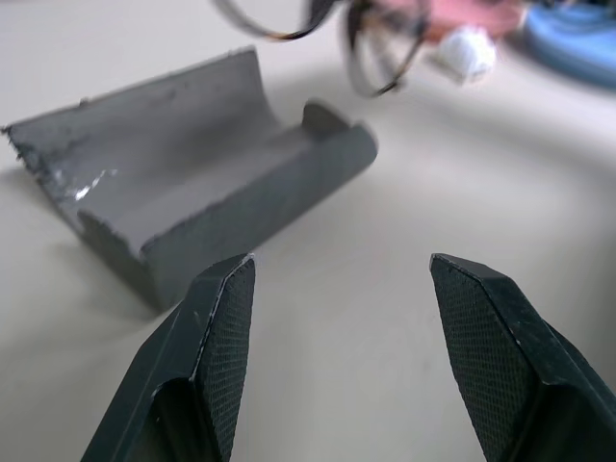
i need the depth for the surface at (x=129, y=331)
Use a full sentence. The surface at (x=129, y=331) lies at roughly 0.150 m from the camera.
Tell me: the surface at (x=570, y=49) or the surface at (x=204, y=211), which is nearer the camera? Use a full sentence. Out of the surface at (x=570, y=49) and the surface at (x=204, y=211), closest to the camera is the surface at (x=204, y=211).
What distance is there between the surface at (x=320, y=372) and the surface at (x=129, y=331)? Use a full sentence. As the crow flies, the surface at (x=320, y=372) to the surface at (x=129, y=331) is 0.078 m.
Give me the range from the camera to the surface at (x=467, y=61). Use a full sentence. By my estimate, the surface at (x=467, y=61) is 0.359 m from the camera.
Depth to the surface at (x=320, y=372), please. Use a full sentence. The depth of the surface at (x=320, y=372) is 0.146 m.
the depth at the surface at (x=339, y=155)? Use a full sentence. In camera coordinates, the surface at (x=339, y=155) has a depth of 0.222 m.
